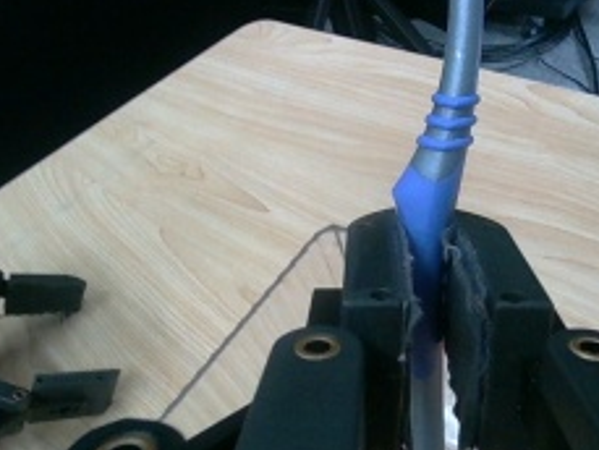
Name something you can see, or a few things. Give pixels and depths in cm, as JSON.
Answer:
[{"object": "blue ribbed grip", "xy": [438, 168], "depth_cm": 9.4}]

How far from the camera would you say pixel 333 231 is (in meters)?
0.179

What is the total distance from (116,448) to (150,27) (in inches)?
46.36

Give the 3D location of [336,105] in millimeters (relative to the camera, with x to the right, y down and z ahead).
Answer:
(29, -92, 442)

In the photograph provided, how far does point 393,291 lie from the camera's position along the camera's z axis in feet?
0.257

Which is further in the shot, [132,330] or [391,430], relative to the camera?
[132,330]

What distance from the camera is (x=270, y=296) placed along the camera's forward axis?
0.172 metres

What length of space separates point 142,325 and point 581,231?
253mm

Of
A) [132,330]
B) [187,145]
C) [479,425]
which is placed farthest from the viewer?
[187,145]

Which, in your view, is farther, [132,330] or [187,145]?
[187,145]

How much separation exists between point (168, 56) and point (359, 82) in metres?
0.821

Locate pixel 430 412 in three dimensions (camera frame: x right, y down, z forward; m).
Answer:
(0.023, 0.033, 0.098)

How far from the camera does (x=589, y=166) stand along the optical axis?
320 mm

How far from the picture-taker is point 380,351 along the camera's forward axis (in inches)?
3.03

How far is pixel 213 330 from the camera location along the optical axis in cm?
32.1

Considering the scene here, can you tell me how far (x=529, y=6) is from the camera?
143.0 cm

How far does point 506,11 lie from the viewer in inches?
58.33
